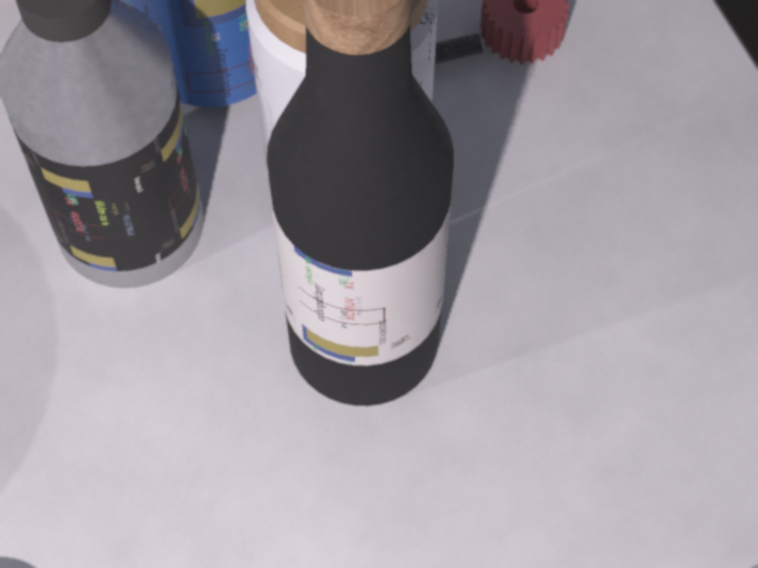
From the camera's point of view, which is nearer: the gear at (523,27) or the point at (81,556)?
the point at (81,556)
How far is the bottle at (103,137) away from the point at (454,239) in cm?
16.9 cm
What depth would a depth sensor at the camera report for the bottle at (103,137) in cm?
52.5 cm
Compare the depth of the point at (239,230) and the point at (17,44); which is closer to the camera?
the point at (17,44)
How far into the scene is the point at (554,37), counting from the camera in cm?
66.3 cm
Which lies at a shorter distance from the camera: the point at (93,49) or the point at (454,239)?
the point at (93,49)
